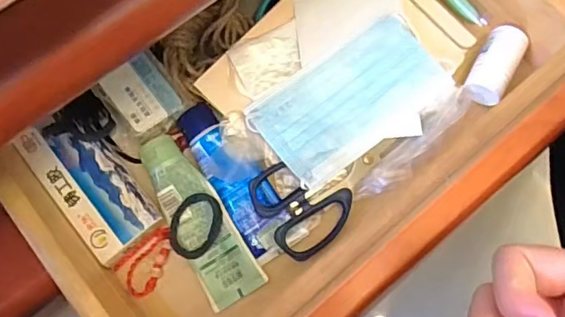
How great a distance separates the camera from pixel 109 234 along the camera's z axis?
43.4 centimetres

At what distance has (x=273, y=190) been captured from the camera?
453 millimetres

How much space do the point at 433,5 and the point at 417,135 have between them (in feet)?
0.449

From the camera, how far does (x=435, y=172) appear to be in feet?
1.266

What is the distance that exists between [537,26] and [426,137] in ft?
0.466

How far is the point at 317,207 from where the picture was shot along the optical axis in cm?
44.5

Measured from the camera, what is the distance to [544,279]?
19.9 cm

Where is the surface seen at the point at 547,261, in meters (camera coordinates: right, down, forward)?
(0.105, 0.041, 0.202)

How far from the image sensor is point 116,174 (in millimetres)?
447

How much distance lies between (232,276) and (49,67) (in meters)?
0.238

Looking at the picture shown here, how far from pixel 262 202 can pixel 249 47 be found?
5.52 inches

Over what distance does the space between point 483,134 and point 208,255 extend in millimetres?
248

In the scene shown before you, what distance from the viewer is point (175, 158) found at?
45.1 cm

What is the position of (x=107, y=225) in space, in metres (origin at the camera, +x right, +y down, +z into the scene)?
(-0.147, 0.057, 0.436)

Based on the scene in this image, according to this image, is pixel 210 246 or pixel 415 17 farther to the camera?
pixel 415 17

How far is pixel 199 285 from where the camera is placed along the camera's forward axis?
444 millimetres

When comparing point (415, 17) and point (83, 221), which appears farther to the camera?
point (415, 17)

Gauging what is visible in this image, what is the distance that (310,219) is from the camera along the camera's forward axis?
1.477 ft

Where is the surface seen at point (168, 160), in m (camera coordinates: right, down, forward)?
(-0.100, 0.002, 0.450)

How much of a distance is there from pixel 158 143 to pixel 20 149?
0.396 feet
